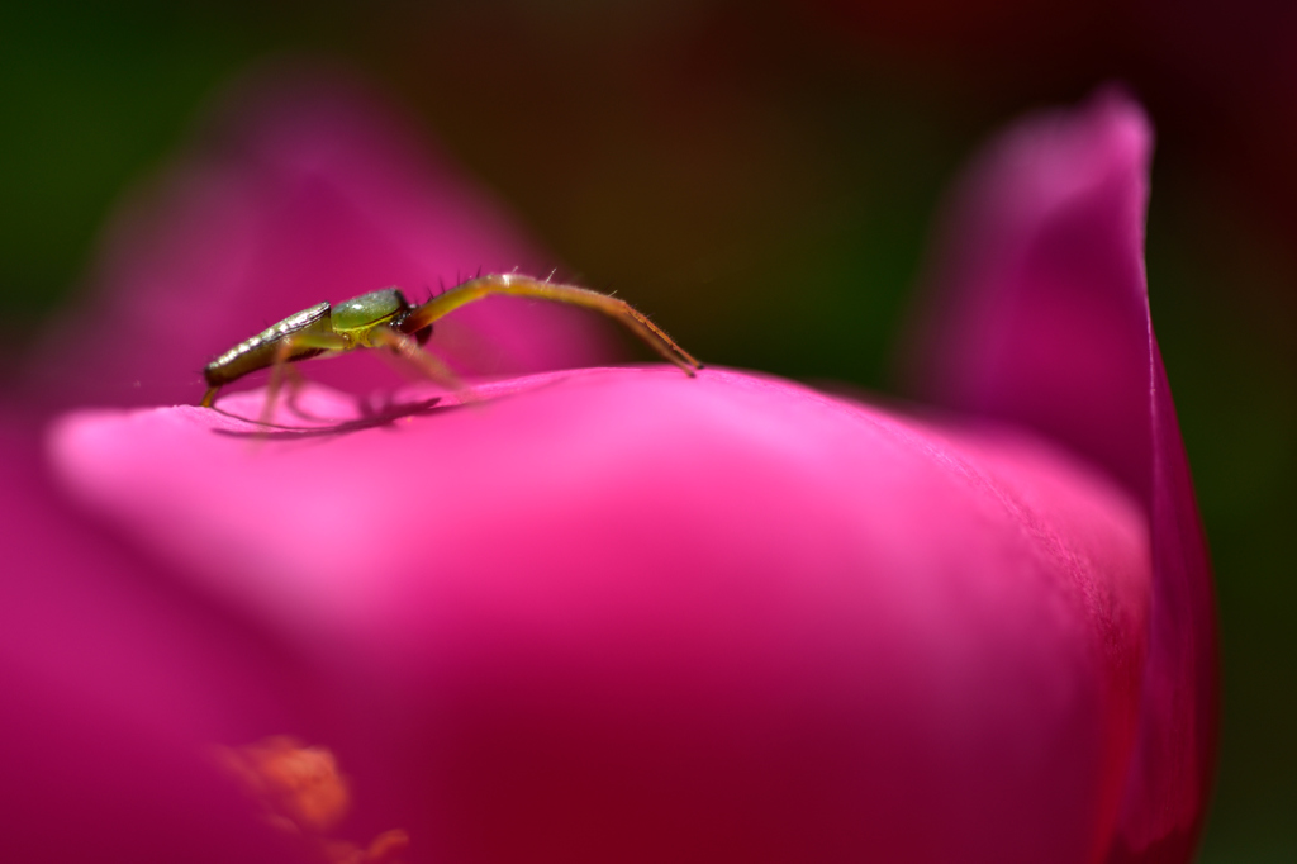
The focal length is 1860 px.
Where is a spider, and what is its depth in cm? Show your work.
Pixel: (407, 328)
Opposite edges: (208, 364), (655, 324)
Size in the image = sqrt((655 - 208)**2 + (364 - 324)**2) = 449 px
True size ~ 1.4 cm
Depth = focal length * true size / size in the image = 1860 * 1.4 / 449 = 5.8 cm
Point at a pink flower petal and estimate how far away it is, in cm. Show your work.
Pixel: (683, 609)
Opposite edges: (67, 485), (1134, 696)
Size in the image = sqrt((1134 - 67)**2 + (696 - 485)**2) = 1088 px
True size ~ 2.4 cm
Depth = focal length * true size / size in the image = 1860 * 2.4 / 1088 = 4.1 cm
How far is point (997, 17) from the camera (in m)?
0.085
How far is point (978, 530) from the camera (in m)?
0.042
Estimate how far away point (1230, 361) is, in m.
0.080
